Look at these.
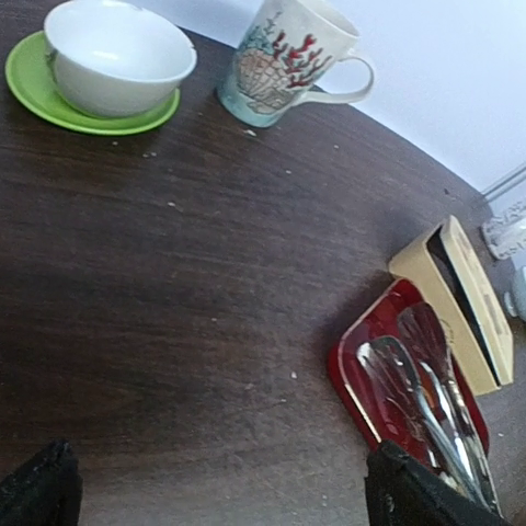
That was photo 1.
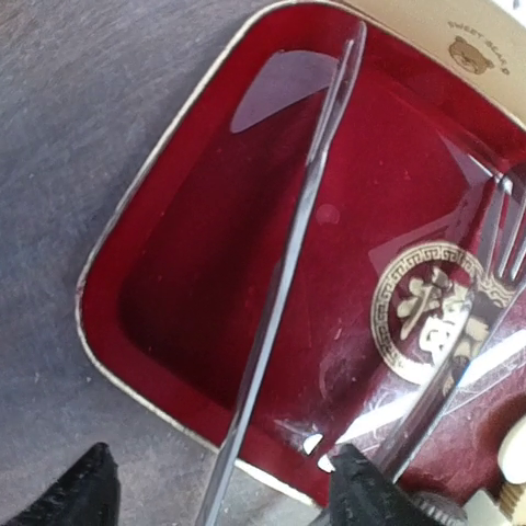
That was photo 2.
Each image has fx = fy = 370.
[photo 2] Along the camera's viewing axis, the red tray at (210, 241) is 0.14 m out.
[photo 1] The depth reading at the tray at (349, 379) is 0.25 m.
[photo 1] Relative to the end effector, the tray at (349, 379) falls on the right.
